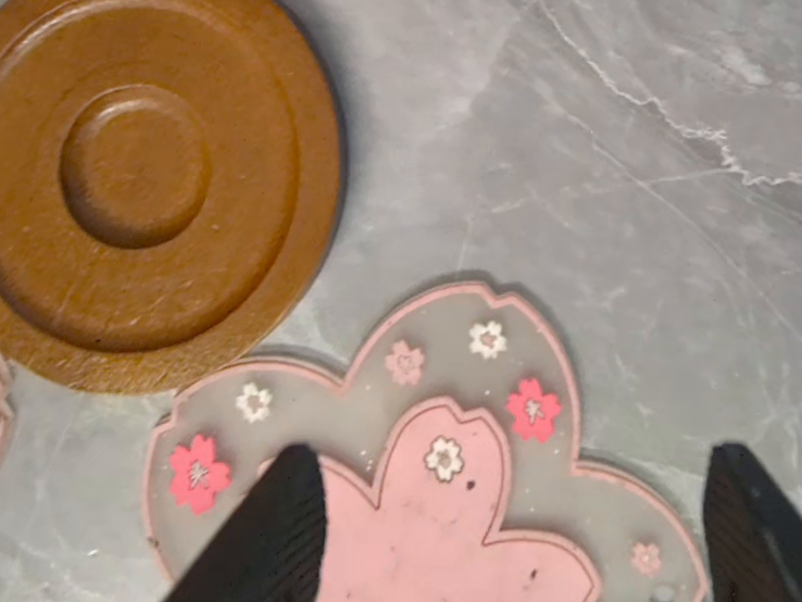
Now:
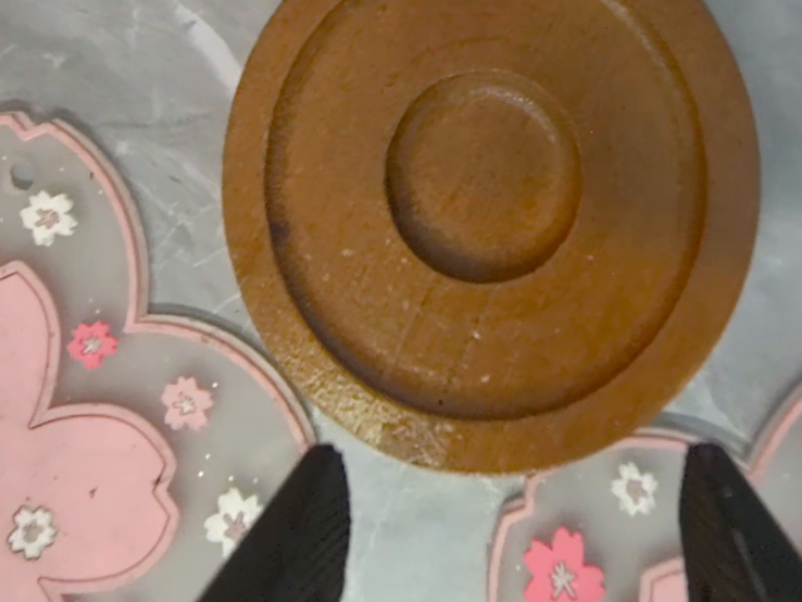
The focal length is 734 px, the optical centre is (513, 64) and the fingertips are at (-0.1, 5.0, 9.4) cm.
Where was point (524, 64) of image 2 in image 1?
[168, 81]
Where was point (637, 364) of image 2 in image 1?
[245, 305]
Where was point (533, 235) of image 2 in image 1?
[178, 211]
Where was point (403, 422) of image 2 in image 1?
[65, 356]
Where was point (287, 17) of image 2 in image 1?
out of view
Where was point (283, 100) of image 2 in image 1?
out of view
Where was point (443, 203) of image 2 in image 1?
[110, 189]
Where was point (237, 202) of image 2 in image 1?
out of view
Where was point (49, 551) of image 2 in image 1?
out of view
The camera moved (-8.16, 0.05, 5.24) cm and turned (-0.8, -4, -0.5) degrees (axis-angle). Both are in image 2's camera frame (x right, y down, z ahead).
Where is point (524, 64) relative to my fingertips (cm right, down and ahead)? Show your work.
Same point in image 1: (168, 81)
Lens distortion: small
With the camera's turn undone = (168, 81) rotated by (0.8, 4, 0.5) degrees = (229, 68)
Parallax in x = 229 - 524 = -295 px
Pixels from centre = 229 - 513 = -284 px
Depth = (focal length · move right - pixels from centre · move ahead) / parallax = (734 · (-8.16) - (-284) · 5.24) / (-295) = (-5989.44 - (-1488.16)) / (-295) = -4501.28 / (-295) = 15.3 cm
Right of the camera = (x - centre x) · depth / focal length = (524 - 513) · 15.3 / 734 = 0.2 cm
Down from the camera = (y - centre y) · depth / focal length = (64 - 64) · 15.3 / 734 = 0.0 cm
From the fingertips = (right, down, depth) - fingertips = (0.2, 0.0, 15.3) - (-0.1, 5.0, 9.4) = (0.3, -5.0, 5.9) cm
Between the fingers? no
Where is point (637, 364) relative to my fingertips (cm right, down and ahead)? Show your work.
Same point in image 1: (245, 305)
Lens distortion: small
With the camera's turn undone = (245, 305) rotated by (0.8, 4, 0.5) degrees = (301, 286)
Parallax in x = 301 - 637 = -336 px
Pixels from centre = 301 - 513 = -212 px
Depth = (focal length · move right - pixels from centre · move ahead) / parallax = (734 · (-8.16) - (-212) · 5.24) / (-336) = (-5989.44 - (-1110.88)) / (-336) = -4878.56 / (-336) = 14.5 cm
Right of the camera ≈ 2.5 cm
Down from the camera ≈ 5.6 cm
From the fingertips = (right, down, depth) - fingertips = (2.5, 5.6, 14.5) - (-0.1, 5.0, 9.4) = (2.6, 0.6, 5.1) cm
Between the fingers? no
